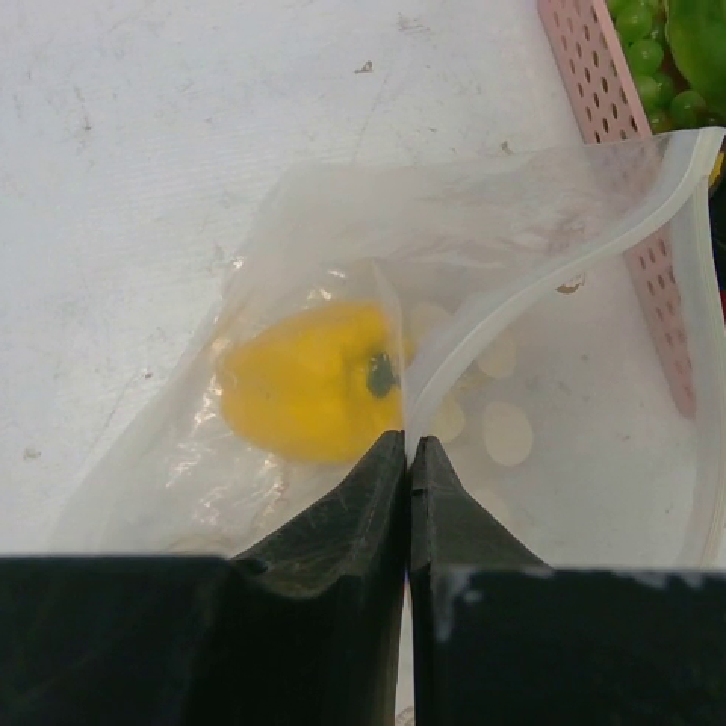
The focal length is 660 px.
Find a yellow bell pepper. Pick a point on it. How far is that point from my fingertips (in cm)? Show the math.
Where the fingertips would meet: pixel (412, 445), depth ≈ 14.9 cm
Yellow bell pepper: pixel (312, 400), depth ≈ 27.7 cm
Ahead = object depth - fingertip depth = 27.7 - 14.9 = 12.8 cm
Right of the fingertips ≈ -4.7 cm
Down from the fingertips ≈ -0.5 cm
Straight-line distance = sqrt(ahead^2 + right^2 + down^2) = sqrt(12.8^2 + (-4.7)^2 + (-0.5)^2) = 13.6 cm
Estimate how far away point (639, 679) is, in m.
0.029
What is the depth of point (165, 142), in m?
0.367
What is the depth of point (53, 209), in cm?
35.8
